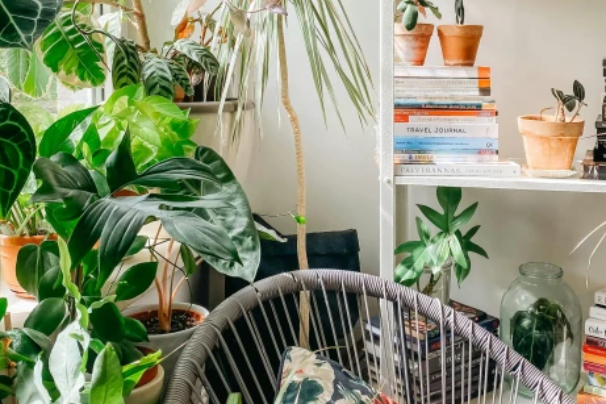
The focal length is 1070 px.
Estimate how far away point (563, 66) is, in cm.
221.4
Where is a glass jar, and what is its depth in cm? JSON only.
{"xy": [544, 323], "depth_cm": 198.6}
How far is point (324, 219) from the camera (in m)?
2.338
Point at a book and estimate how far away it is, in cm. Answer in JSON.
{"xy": [466, 170], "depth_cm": 197.9}
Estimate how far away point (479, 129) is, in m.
2.000
